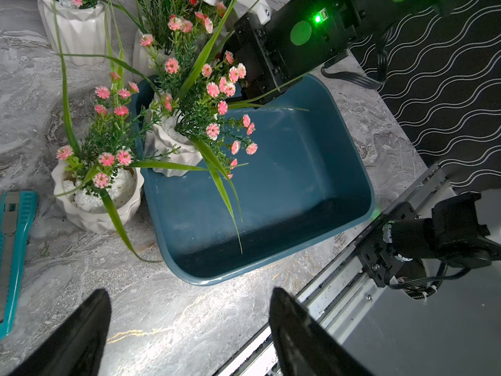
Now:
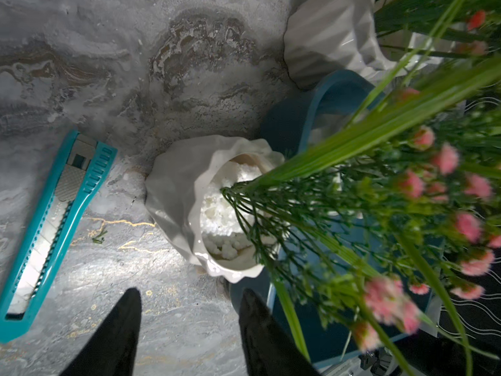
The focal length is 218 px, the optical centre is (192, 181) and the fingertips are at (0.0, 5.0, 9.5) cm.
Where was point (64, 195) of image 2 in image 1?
[8, 231]
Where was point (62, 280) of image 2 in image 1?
[29, 290]
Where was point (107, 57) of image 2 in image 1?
[17, 147]
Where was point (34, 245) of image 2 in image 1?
out of view
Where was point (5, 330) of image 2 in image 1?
out of view
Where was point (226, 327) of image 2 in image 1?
[186, 288]
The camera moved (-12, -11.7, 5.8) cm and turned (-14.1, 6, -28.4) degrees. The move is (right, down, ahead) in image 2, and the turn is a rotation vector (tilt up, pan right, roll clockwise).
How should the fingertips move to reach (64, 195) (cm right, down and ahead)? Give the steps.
Same point in image 1: (8, 231)
Lens distortion: small
Corrected for the turn = (8, 231) rotated by (14.1, -6, 28.4) degrees = (-29, 70)
Parallax in y = 70 - 195 = -125 px
Pixels from centre = 70 - 181 = -111 px
Depth = (focal length * move down - pixels from centre * move ahead) / parallax = (218 * (-11.7) - (-111) * 5.8) / (-125) = (-2550.6 - (-643.8)) / (-125) = -1906.8 / (-125) = 15.3 cm
Right of the camera = (x - centre x) * depth / focal length = (64 - 192) * 15.3 / 218 = -9.0 cm
Down from the camera = (y - centre y) * depth / focal length = (195 - 181) * 15.3 / 218 = 1.0 cm
From the fingertips = (right, down, depth) - fingertips = (-9.0, 1.0, 15.3) - (0.0, 5.0, 9.5) = (-9.0, -4.0, 5.8) cm
Between the fingers? no
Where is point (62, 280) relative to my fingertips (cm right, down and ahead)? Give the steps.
Same point in image 1: (29, 290)
Lens distortion: small
Corrected for the turn = (29, 290) rotated by (14.1, -6, 28.4) degrees = (-23, 141)
Parallax in y = 141 - 280 = -139 px
Pixels from centre = 141 - 181 = -40 px
Depth = (focal length * move down - pixels from centre * move ahead) / parallax = (218 * (-11.7) - (-40) * 5.8) / (-139) = (-2550.6 - (-232)) / (-139) = -2318.6 / (-139) = 16.7 cm
Right of the camera ≈ -9.9 cm
Down from the camera ≈ 7.1 cm
From the fingertips = (right, down, depth) - fingertips = (-9.9, 7.1, 16.7) - (0.0, 5.0, 9.5) = (-9.9, 2.1, 7.2) cm
Between the fingers? no
